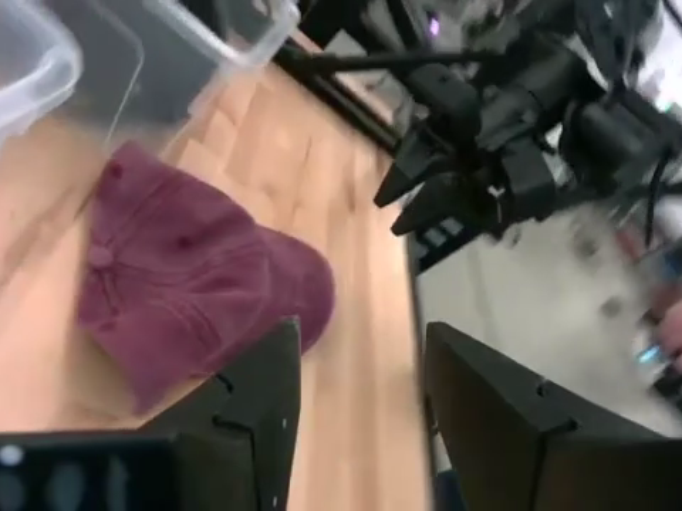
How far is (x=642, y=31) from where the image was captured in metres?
0.34

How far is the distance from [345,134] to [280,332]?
0.57 meters

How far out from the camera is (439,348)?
0.10m

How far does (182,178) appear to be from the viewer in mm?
311

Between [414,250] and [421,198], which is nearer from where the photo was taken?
[421,198]

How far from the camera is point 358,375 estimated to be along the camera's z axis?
413mm

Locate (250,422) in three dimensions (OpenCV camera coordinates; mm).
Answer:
(-12, 22, 60)

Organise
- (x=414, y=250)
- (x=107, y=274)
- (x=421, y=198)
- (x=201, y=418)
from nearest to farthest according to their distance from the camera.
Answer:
(x=201, y=418)
(x=107, y=274)
(x=421, y=198)
(x=414, y=250)

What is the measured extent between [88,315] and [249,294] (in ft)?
0.32

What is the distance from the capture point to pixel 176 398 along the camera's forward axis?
28.4 cm

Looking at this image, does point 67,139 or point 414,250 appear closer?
point 67,139

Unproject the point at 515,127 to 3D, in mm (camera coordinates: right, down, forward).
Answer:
(133, -99, 357)

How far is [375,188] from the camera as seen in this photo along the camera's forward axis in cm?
61.6

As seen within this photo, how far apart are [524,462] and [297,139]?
0.51 metres

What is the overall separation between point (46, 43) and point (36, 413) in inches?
7.04

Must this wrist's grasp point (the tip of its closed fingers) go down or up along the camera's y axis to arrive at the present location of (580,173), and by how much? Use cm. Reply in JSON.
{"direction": "up", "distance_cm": 8.2}

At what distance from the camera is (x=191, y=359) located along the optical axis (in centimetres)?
27.3

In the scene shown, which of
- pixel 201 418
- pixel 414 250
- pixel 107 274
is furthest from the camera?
pixel 414 250

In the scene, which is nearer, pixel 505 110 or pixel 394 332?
pixel 505 110

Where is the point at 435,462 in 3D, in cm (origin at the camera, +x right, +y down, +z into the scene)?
(8.7, 19.2, 42.6)

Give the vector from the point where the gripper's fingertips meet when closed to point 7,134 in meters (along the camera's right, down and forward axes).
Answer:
(-0.122, -0.062, 0.045)

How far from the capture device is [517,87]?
365 mm

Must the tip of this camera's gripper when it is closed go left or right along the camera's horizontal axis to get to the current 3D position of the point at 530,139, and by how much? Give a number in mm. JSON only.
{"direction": "right", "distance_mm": 139}

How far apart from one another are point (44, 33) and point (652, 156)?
1.245 feet

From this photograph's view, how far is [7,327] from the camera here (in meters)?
0.24

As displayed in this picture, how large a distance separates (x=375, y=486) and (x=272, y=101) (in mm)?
424

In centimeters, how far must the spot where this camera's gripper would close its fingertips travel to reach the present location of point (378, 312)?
37.5
